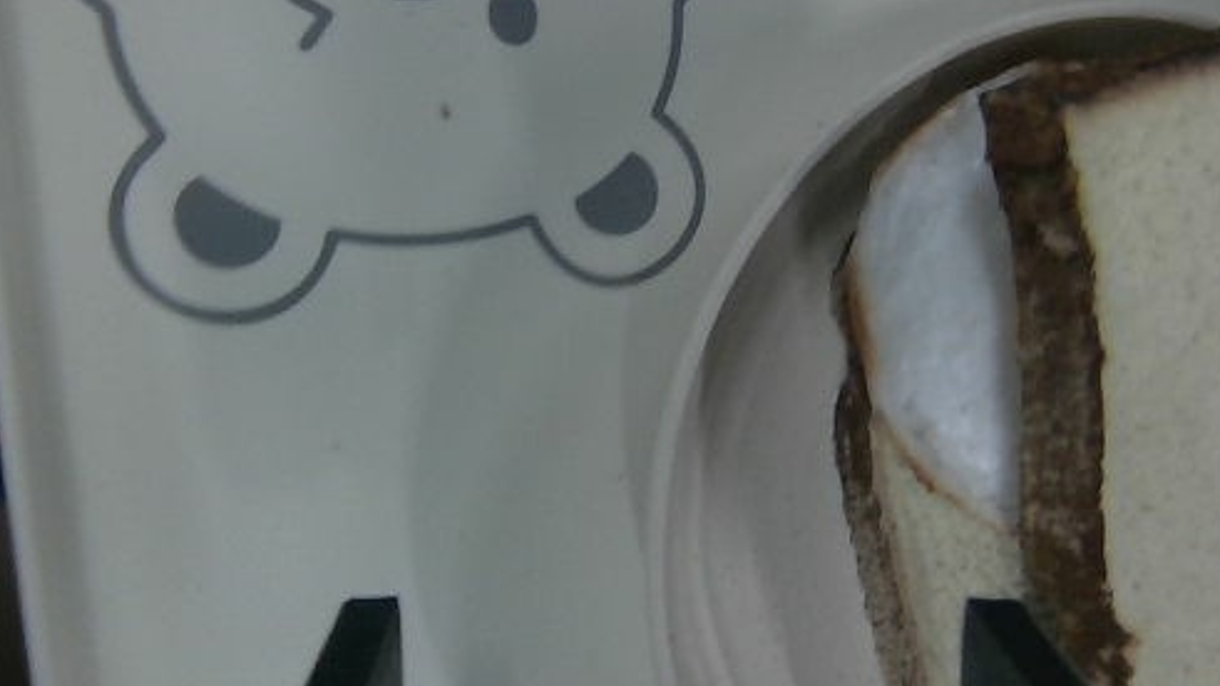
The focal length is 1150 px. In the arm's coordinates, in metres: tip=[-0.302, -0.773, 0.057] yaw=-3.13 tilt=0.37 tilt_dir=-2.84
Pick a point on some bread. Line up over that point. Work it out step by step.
Bread: pixel (1188, 192)
Where the gripper would land: (549, 547)
Gap right in the image ≈ 0.095 m
Gap up in the image ≈ 0.062 m
Image right, in the arm's axes = (cos(yaw), sin(yaw)) = (cos(-3.13), sin(-3.13)) = (-1.000, -0.012)
Image up, in the arm's axes = (-sin(yaw), cos(yaw)) = (0.012, -1.000)
Move = gap right · image right + gap up · image up = 0.095 · (-1.000, -0.012) + 0.062 · (0.012, -1.000) = (-0.094, -0.063) m
Goal = tip + move = (-0.302, -0.773) + (-0.094, -0.063) = (-0.396, -0.836) m
Distance to move = √((-0.094)² + (-0.063)²) = 0.113 m
Already lined up (within 0.02 m)? 0.113 ≥ 0.02, so no
